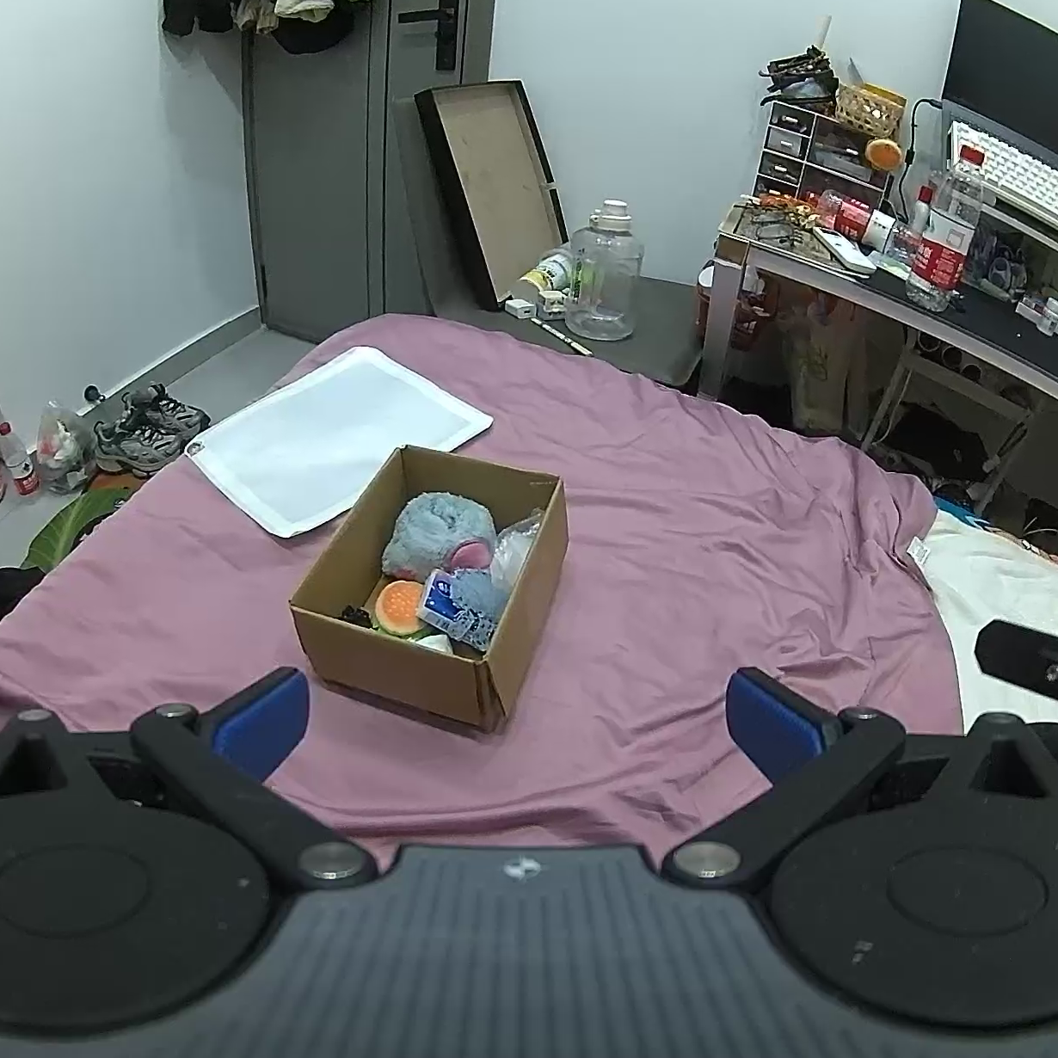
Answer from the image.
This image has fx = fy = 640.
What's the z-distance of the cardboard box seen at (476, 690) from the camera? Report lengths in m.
0.415 meters
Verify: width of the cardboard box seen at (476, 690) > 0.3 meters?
no
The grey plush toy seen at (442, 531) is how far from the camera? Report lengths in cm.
53.0 centimeters
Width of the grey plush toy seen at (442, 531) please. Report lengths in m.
0.086 meters
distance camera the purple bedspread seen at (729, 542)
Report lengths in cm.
63.3 centimeters
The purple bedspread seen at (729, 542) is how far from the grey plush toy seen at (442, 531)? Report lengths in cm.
29.8 centimeters
